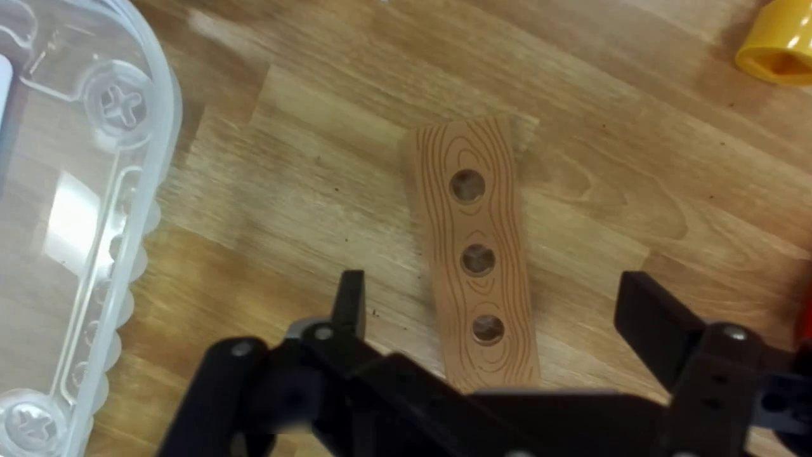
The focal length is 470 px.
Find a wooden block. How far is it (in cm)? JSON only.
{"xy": [460, 153], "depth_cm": 18.1}
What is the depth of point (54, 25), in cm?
18.5
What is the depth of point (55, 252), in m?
0.204
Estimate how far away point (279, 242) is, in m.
0.197
